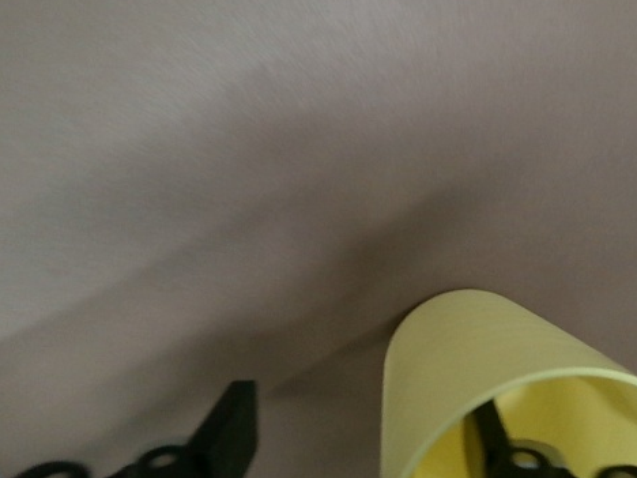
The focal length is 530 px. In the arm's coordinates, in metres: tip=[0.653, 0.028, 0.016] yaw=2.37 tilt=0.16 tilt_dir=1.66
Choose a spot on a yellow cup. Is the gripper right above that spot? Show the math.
Yellow cup: at (468, 349)
Where the gripper would land: (356, 370)
Error right in the picture ≈ 0.028 m
Error up in the picture ≈ 0.030 m
Picture right, in the arm's axes = (cos(yaw), sin(yaw)) = (cos(2.37), sin(2.37)) = (-0.717, 0.697)
Picture up, in the arm's axes = (-sin(yaw), cos(yaw)) = (-0.697, -0.717)
Move = error right × picture right + error up × picture up = 0.028 × (-0.717, 0.697) + 0.030 × (-0.697, -0.717) = (-0.041, -0.002) m
New position = tip + move = (0.653, 0.028) + (-0.041, -0.002) = (0.612, 0.026) m
Length of the move = √((-0.041)² + (-0.002)²) = 0.041 m
Lined up (within 0.02 m)? 0.041 ≥ 0.02, so no
